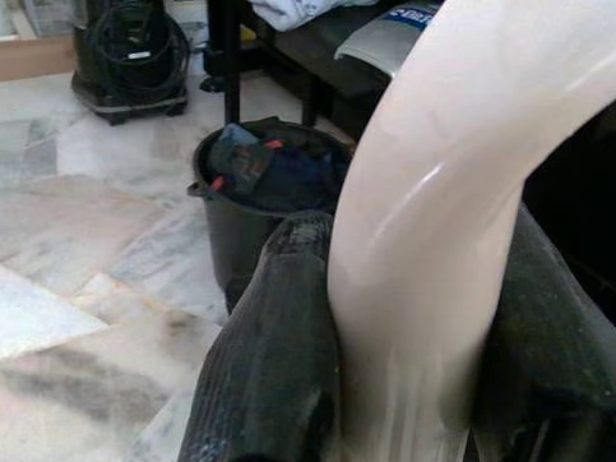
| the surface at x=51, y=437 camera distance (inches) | 30.7 |
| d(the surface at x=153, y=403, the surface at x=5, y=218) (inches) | 22.5 |
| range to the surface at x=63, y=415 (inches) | 31.7 |
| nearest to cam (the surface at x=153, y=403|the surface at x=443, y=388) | surface at x=443, y=388 |
